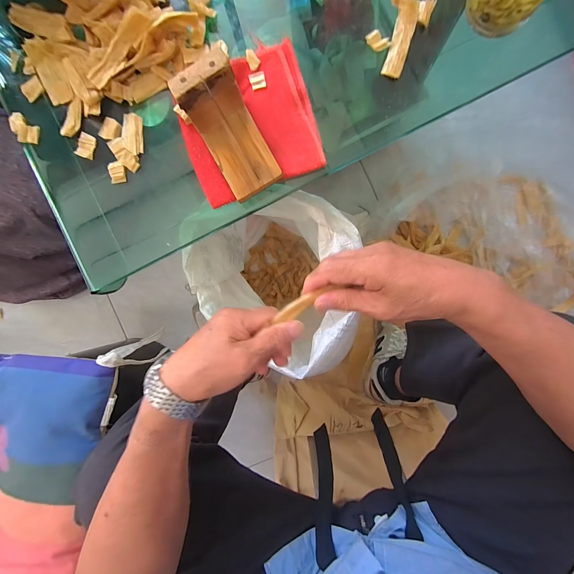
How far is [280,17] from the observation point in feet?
1.789

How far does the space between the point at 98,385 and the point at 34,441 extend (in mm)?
93

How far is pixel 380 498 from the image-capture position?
41.7 cm

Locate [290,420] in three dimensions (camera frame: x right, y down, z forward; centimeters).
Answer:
(1.0, 33.8, 70.7)

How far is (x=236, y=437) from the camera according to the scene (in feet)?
2.443

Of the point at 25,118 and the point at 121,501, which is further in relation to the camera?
the point at 25,118

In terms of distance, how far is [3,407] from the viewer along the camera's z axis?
355mm

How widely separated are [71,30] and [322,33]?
432mm

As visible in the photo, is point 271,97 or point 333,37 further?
point 333,37

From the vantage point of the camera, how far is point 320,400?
2.211ft

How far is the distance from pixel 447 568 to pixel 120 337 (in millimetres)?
851

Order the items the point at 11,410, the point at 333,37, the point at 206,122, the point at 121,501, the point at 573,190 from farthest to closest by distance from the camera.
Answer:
the point at 573,190, the point at 333,37, the point at 11,410, the point at 206,122, the point at 121,501

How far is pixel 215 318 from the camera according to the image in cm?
25.6

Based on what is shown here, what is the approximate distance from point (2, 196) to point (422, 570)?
2.812 ft

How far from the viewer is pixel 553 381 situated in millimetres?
232

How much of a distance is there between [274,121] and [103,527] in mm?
430

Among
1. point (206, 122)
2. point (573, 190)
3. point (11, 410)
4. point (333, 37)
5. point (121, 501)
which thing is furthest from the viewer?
point (573, 190)

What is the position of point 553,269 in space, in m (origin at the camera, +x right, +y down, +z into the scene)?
(0.637, -0.041, 0.666)

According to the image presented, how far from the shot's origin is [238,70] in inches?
12.70

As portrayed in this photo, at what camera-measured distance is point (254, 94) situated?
32.8 centimetres

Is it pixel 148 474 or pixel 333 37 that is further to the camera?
pixel 333 37

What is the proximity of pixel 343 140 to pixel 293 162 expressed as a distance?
34.4cm

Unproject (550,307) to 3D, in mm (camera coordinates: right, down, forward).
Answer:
(661, 51, 700)
